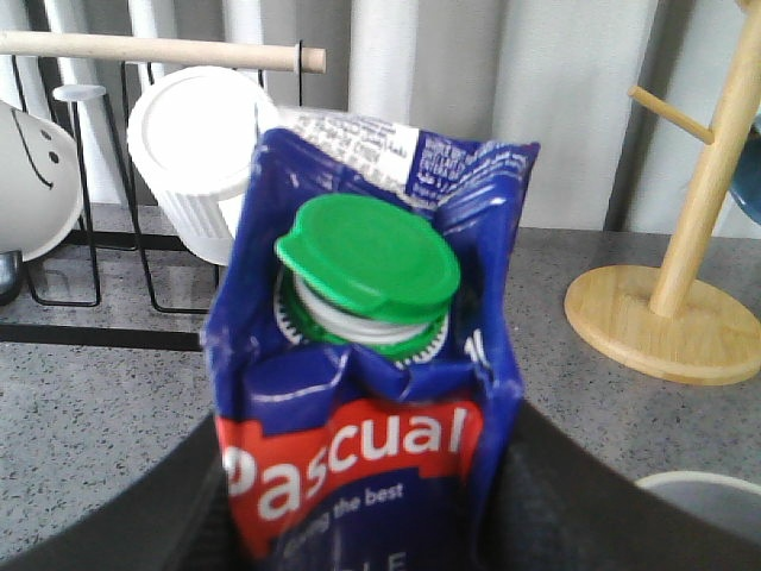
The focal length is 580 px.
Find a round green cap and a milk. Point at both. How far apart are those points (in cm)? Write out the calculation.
Round green cap: at (369, 256), depth ≈ 8.5 cm
Milk: at (357, 458), depth ≈ 8.4 cm
Offset across the image ≈ 2.9 cm
Depth offset = 8.5 - 8.4 = 0.1 cm
Distance = √(offset across the image² + depth offset²) = √(2.9² + 0.1²) = 2.9 cm
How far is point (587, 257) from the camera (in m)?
0.51
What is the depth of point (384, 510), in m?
0.09
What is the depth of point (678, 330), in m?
0.41
